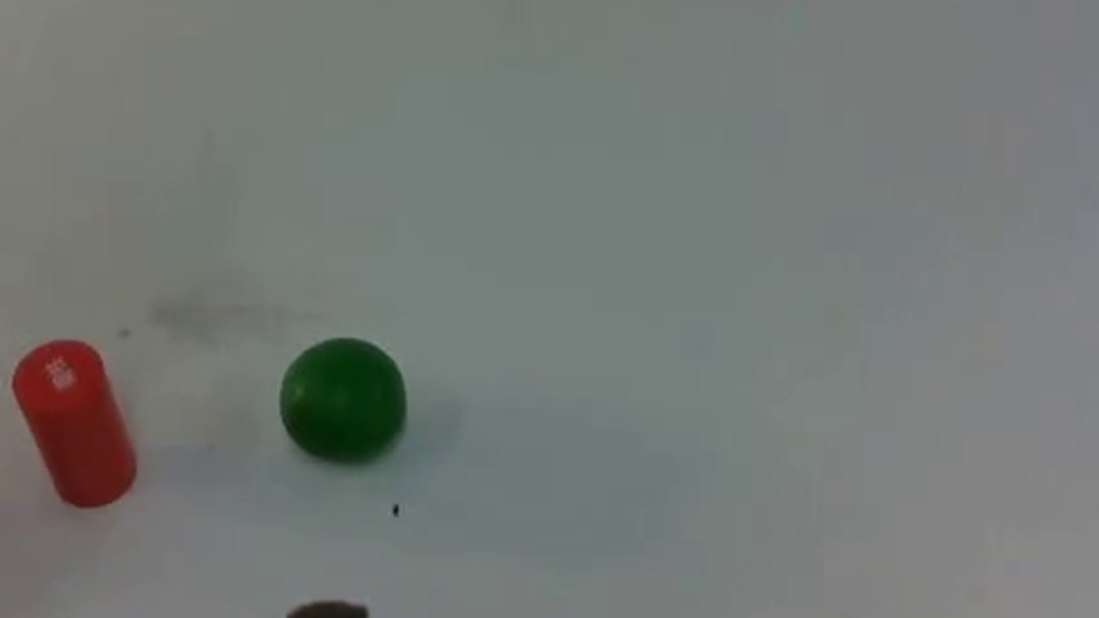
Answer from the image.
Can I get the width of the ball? 4 centimetres
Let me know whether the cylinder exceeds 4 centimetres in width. No.
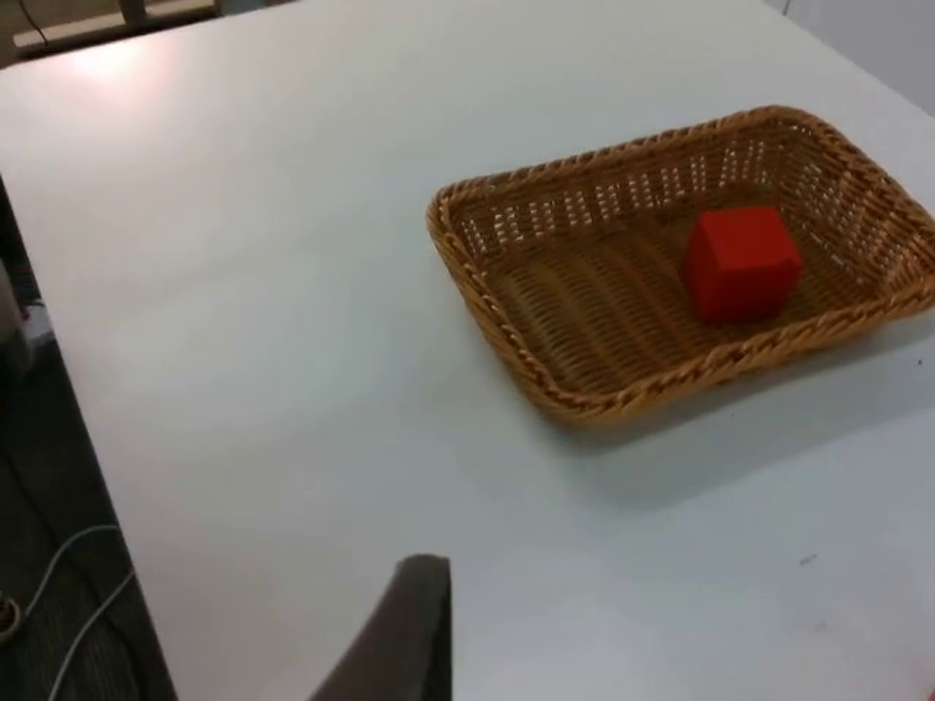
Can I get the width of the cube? 8 centimetres
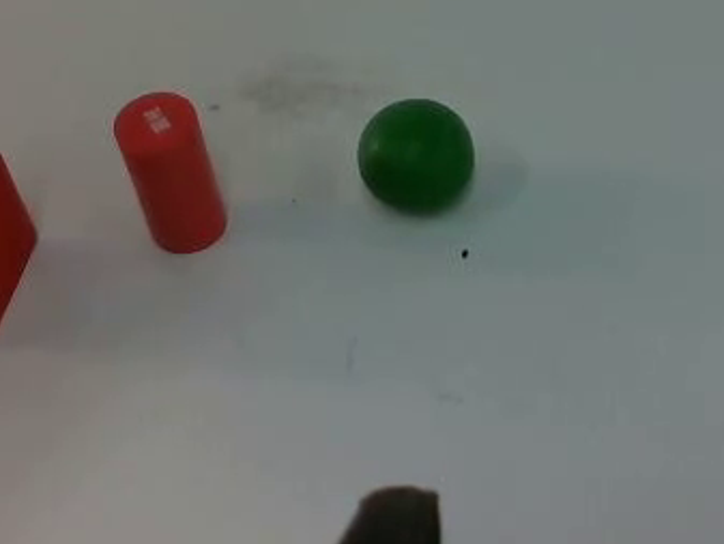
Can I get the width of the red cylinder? 3 centimetres
